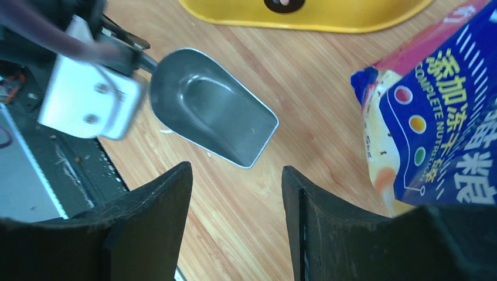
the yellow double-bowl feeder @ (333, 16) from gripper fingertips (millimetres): 249
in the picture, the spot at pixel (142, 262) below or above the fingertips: below
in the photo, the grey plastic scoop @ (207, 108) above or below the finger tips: above
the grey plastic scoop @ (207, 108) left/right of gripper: left
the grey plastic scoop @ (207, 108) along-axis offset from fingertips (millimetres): 125
